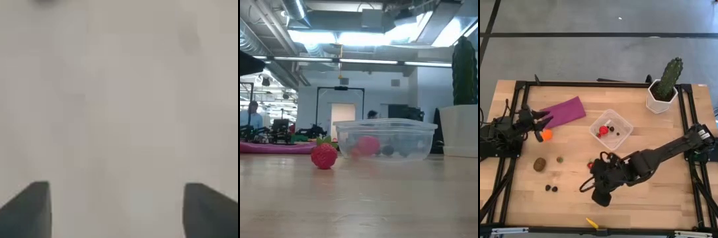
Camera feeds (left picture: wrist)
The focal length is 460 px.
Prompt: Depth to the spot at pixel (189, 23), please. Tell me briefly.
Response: About 0.334 m.

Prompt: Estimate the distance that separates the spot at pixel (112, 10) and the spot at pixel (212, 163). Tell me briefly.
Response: ~0.136 m

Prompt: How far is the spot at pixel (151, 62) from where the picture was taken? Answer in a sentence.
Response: The camera is 0.333 m from the spot at pixel (151, 62).

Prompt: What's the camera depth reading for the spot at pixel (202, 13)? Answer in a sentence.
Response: That's 0.334 m.

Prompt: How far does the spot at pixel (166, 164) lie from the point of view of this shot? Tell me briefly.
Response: 0.313 m.

